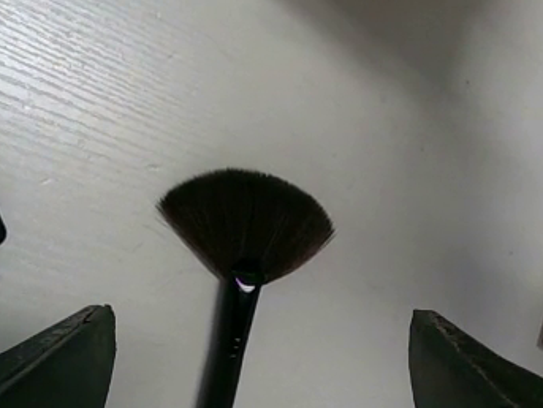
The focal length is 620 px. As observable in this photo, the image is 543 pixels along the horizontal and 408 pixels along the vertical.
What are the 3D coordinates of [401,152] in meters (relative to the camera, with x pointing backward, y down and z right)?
(-0.342, -0.028, 0.071)

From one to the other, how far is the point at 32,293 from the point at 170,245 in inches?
2.32

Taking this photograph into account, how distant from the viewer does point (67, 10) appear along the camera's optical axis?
235 mm

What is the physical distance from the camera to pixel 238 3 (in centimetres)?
27.6

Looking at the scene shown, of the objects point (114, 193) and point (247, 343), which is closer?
point (114, 193)

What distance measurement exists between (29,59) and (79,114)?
2.6 centimetres

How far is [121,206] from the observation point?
25.1 cm

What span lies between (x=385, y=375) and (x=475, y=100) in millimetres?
172

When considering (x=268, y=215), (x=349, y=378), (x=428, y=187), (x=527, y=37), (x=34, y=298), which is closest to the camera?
(x=34, y=298)

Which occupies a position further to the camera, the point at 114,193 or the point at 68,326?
the point at 114,193

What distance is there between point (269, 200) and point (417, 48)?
0.432 feet

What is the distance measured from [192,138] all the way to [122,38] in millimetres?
48

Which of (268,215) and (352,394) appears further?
(352,394)

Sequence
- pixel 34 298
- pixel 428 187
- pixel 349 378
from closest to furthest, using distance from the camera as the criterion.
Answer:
pixel 34 298
pixel 349 378
pixel 428 187

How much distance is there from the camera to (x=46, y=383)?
107 mm

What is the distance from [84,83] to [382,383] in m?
0.228

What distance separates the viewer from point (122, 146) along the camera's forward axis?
250mm

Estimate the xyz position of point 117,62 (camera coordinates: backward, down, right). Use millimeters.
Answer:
(-247, -55, -59)

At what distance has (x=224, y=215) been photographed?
10.57 inches

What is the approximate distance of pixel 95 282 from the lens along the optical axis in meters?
0.247

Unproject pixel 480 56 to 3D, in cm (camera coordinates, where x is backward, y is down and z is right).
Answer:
(-37.5, -8.8, 12.5)

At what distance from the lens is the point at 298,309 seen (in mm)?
309

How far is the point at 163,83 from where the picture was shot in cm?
25.9
